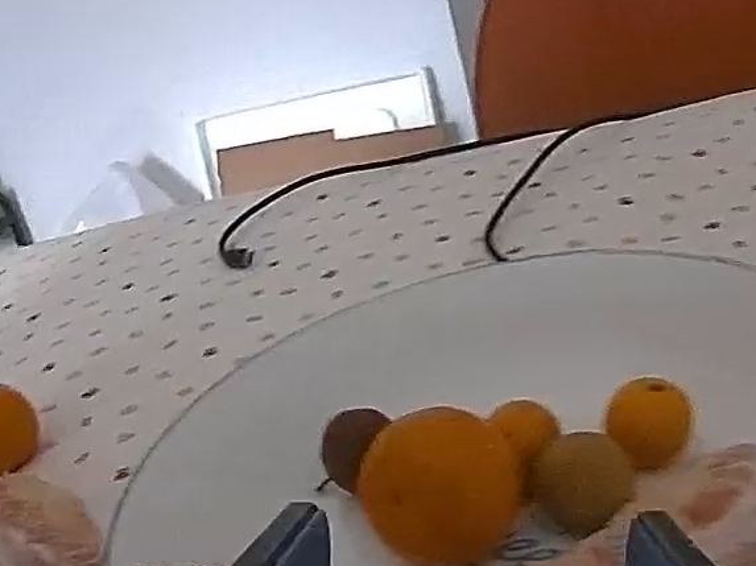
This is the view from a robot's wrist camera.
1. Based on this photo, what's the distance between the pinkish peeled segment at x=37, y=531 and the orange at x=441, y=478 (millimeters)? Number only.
143
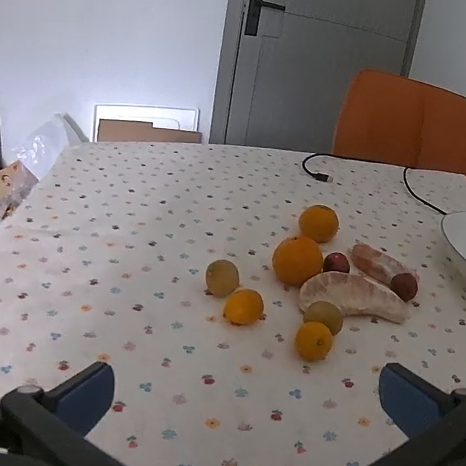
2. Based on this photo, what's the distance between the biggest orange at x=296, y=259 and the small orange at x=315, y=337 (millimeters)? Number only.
83
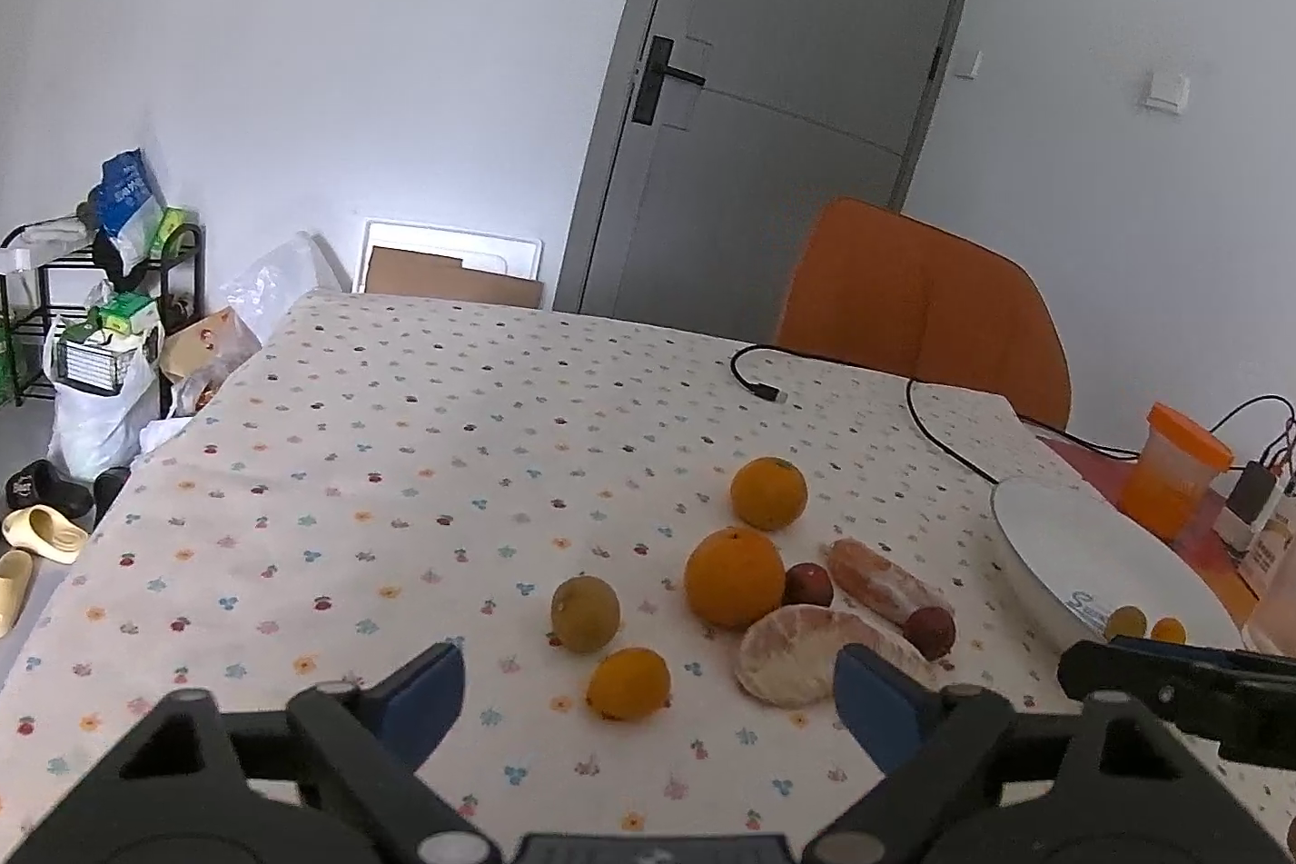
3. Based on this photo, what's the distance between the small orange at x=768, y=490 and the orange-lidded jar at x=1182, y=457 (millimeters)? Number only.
454
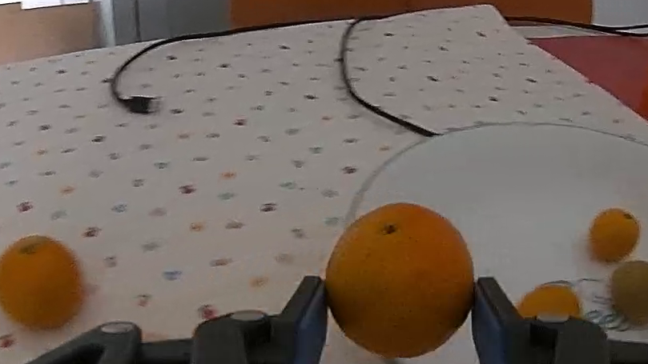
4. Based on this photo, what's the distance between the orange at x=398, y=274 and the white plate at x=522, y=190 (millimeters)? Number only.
175
